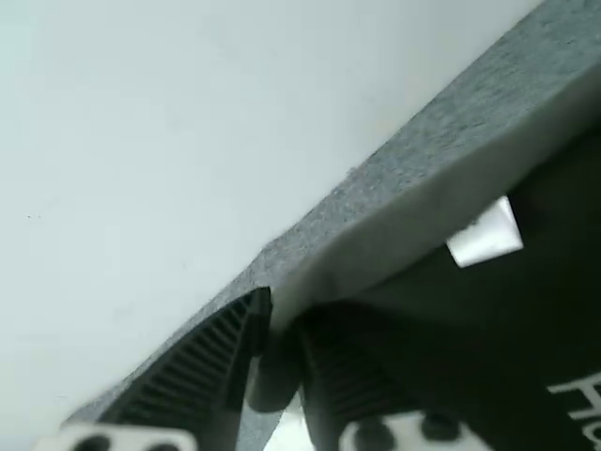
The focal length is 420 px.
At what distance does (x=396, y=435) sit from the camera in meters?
0.076

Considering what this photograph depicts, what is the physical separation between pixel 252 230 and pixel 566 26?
30.5 centimetres

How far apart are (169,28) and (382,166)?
0.205 metres

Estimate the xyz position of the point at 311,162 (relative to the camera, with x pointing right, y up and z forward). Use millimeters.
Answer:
(11, 58, 380)

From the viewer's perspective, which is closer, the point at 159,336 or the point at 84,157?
the point at 84,157

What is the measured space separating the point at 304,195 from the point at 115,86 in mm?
189

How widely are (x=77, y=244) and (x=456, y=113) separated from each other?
0.339 m

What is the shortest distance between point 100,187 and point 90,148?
1.55 inches

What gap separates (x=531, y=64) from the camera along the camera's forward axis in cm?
32.0

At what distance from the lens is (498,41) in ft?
1.161

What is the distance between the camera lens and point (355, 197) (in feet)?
1.245

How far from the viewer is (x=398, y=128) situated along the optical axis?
1.253 ft

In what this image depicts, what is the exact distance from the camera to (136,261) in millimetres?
399

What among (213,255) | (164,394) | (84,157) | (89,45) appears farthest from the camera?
(213,255)

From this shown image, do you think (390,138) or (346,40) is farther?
(390,138)

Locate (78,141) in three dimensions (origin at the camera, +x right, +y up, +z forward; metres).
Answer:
(-0.152, 0.059, 0.294)

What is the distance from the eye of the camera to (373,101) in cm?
36.0

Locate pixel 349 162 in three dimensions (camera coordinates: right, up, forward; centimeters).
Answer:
(4.7, 6.0, 39.1)

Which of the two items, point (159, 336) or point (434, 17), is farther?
point (159, 336)

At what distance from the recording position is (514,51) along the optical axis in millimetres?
337

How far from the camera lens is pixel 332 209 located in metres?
0.392

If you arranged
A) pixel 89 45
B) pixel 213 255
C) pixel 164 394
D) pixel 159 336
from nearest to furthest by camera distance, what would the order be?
pixel 164 394
pixel 89 45
pixel 213 255
pixel 159 336

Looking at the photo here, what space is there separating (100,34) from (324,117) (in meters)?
0.177
